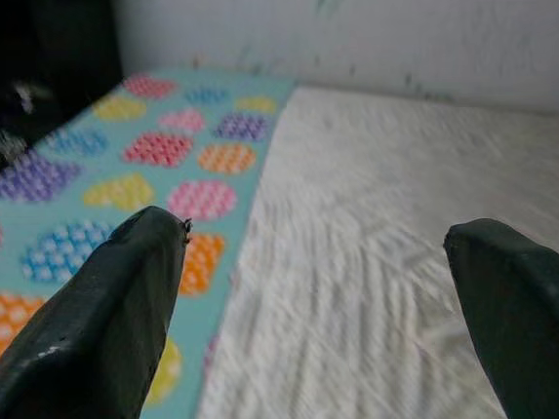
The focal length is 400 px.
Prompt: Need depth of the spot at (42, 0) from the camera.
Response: 963 mm

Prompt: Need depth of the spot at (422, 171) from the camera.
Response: 893 mm

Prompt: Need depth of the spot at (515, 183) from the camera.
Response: 877 mm

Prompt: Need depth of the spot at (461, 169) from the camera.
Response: 915 mm

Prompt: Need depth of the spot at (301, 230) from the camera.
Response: 688 mm

